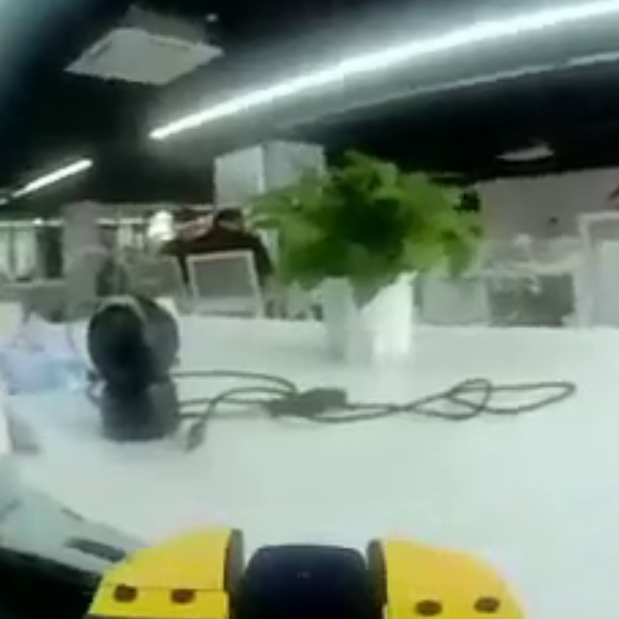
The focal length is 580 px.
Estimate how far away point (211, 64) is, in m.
4.525
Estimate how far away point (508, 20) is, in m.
3.768
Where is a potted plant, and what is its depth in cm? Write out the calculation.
Pixel: (358, 227)
Endpoints: (314, 288), (451, 188)
Apparent size = sqrt((451 - 314)^2 + (288 - 188)^2) = 170 px
Physical size ≈ 26.0 cm
Distance = focal length * physical size / apparent size = 580 * 26.0 / 170 = 88.7 cm
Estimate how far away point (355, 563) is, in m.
0.096
